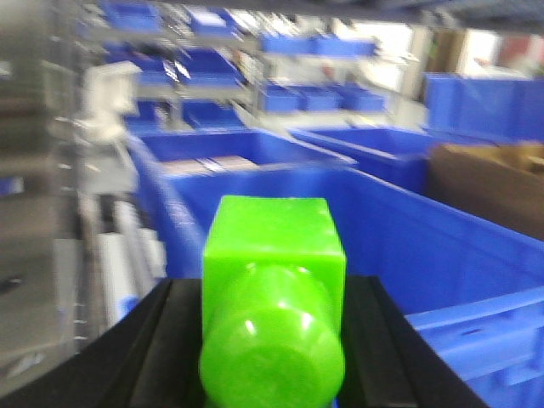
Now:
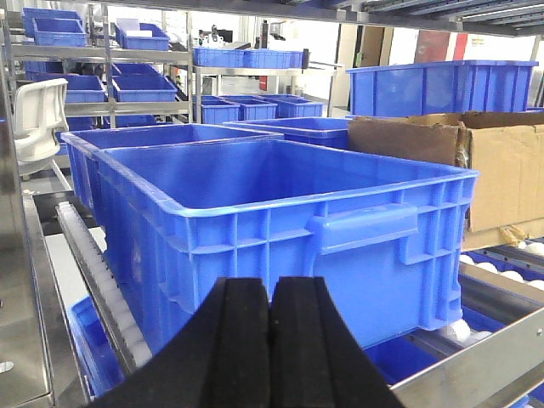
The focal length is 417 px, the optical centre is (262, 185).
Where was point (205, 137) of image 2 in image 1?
[269, 147]
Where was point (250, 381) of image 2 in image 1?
on the gripper
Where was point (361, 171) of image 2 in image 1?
[449, 229]
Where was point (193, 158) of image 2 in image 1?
[257, 186]
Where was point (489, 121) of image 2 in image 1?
out of view
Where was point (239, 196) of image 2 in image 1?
hidden
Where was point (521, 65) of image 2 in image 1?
out of view
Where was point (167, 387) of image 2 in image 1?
on the gripper
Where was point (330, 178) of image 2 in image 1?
[408, 227]
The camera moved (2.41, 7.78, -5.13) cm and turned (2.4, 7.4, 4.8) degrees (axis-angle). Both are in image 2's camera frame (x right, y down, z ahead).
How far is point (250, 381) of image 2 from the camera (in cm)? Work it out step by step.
Same point in image 1: it moves with the camera, so can't triangulate
Depth by eye ≈ 7.6 cm
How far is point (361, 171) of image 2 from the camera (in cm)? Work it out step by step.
Same point in image 1: (449, 229)
Lens distortion: small
Without the rotation = (449, 229) rotated by (-2.4, -7.4, -4.8) degrees = (392, 231)
Parallax in y = 231 − 171 = 60 px
Pixels from centre = 231 − 185 = 46 px
Depth = (focal length × move down − pixels from centre × move ahead) ÷ parallax = (417 × 7.78 − 46 × (-5.13)) ÷ 60 = (3244.26 − (-235.98)) ÷ 60 = 3480.24 ÷ 60 = 58.0 cm
